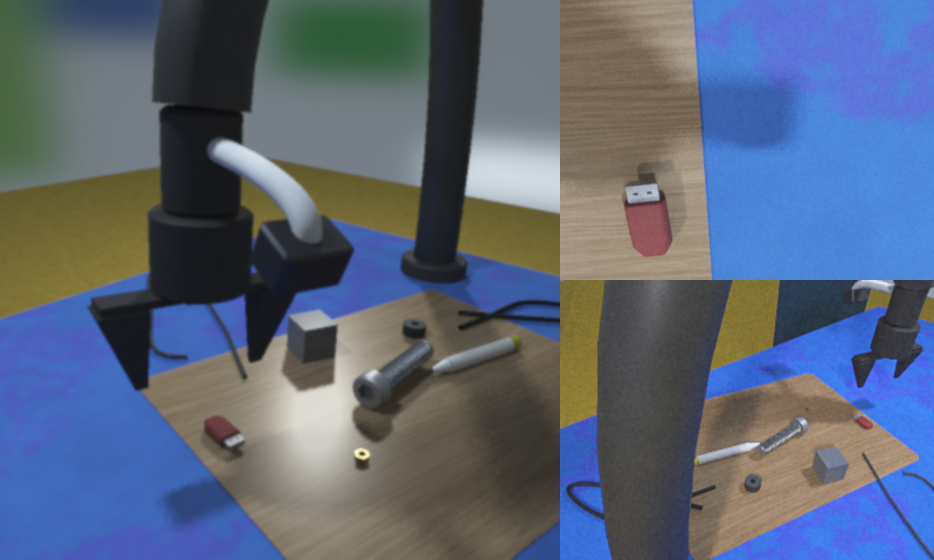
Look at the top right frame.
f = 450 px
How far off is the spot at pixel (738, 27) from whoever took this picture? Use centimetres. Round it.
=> 18 cm
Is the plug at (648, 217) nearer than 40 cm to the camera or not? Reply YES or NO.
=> YES
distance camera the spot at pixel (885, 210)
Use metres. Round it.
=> 0.23 m
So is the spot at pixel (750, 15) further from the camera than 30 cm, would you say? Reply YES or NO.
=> NO
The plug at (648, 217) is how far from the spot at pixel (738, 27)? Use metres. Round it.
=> 0.09 m
